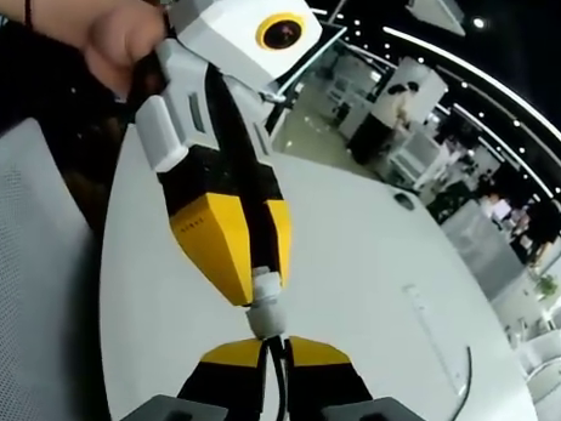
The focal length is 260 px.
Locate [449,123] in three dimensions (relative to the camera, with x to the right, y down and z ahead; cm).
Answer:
(249.1, -127.4, 301.3)

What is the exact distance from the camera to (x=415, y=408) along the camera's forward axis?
0.286 meters

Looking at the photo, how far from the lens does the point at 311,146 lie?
9.913 feet

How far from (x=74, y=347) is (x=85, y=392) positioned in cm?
5.1

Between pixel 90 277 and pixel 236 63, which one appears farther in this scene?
pixel 90 277

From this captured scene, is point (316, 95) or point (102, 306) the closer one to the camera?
point (102, 306)

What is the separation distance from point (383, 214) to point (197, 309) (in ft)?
2.091

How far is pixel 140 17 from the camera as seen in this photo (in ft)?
0.350

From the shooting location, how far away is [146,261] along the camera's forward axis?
28.8 centimetres

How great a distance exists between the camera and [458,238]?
94.4cm

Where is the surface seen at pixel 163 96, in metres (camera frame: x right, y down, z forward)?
(-0.055, -0.055, 0.106)

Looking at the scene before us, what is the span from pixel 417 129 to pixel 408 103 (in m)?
0.800

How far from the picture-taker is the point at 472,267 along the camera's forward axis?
0.862 m

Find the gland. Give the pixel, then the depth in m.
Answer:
(264, 305), 0.116 m

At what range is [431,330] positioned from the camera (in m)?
0.452

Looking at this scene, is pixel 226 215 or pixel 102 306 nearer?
pixel 226 215

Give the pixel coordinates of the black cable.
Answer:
[281,397]

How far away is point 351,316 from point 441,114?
5371 mm

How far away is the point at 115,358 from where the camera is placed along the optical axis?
0.610 feet
